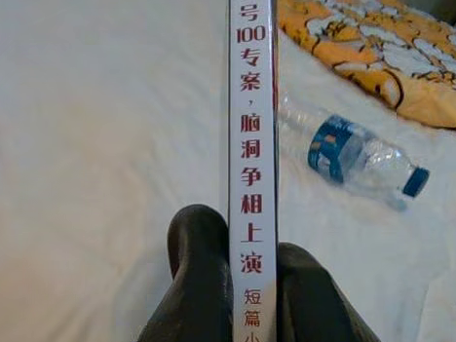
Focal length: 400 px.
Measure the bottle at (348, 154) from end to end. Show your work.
True span ≈ 17.6 cm
Endpoints: (283, 122), (420, 190)
Span in pixels = sqrt((420 - 283)^2 + (190 - 122)^2) = 153 px
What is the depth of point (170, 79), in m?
0.513
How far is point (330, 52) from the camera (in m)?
0.710
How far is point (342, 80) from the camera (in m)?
0.665
